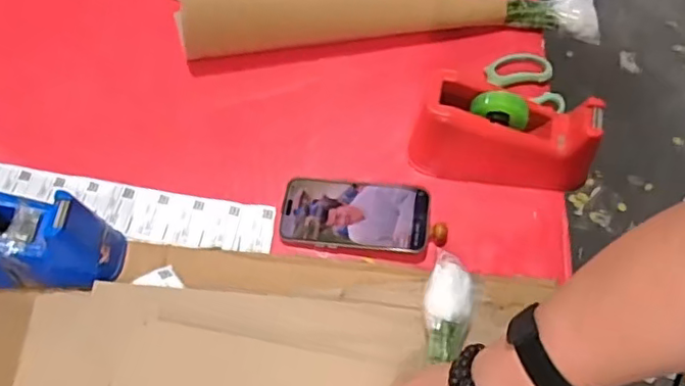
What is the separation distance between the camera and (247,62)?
30.67 inches

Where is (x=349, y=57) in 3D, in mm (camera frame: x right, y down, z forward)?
(9, -170, 774)

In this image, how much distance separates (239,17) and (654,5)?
163.0 centimetres

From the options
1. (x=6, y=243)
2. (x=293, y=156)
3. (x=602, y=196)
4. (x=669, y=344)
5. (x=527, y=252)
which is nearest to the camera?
(x=669, y=344)

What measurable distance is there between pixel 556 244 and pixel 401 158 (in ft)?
0.662

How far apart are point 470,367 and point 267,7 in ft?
1.626

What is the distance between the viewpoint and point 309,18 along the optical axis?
2.485 ft

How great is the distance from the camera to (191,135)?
77.0 cm

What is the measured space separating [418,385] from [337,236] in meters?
0.222

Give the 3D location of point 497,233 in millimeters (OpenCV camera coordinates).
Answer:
(174, 45, 676)

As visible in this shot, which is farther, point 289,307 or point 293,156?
point 293,156

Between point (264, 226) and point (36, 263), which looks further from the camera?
point (264, 226)

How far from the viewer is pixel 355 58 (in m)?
0.773

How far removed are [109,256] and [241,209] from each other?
0.149m

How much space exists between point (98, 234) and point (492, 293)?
1.317ft

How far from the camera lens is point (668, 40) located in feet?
6.039

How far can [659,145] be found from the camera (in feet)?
5.443

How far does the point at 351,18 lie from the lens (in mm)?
764

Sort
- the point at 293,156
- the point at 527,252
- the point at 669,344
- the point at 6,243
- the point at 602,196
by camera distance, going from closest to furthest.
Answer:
the point at 669,344 < the point at 6,243 < the point at 527,252 < the point at 293,156 < the point at 602,196

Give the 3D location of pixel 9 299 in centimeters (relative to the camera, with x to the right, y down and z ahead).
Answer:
(-33.9, 10.9, 62.6)

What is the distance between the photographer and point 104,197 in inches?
27.76

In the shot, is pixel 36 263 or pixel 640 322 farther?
pixel 36 263

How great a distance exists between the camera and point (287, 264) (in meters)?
0.643
